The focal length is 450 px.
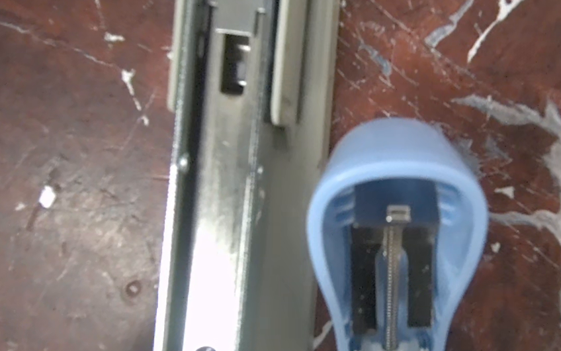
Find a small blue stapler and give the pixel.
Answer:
[395, 193]

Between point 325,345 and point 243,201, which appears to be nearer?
point 243,201

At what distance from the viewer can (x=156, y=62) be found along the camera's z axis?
0.122m

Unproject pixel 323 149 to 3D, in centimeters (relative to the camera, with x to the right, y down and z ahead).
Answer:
(1.1, -0.6, 10.9)

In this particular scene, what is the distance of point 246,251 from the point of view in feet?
0.302

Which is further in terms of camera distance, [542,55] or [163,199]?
[163,199]

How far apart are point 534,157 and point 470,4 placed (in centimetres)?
4.0

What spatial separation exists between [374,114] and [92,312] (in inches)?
3.34

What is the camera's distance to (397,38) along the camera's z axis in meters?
0.109

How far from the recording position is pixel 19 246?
131 millimetres

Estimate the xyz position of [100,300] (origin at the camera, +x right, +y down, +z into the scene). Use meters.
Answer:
(-0.043, 0.029, 0.128)

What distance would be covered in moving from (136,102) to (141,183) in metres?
0.019

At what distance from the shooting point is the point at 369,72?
111 mm

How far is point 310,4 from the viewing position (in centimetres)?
10.4

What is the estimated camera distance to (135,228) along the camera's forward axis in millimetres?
125

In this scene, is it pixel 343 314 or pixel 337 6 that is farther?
pixel 337 6

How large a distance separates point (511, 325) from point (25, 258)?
12.4 cm

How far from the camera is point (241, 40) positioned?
0.090 m
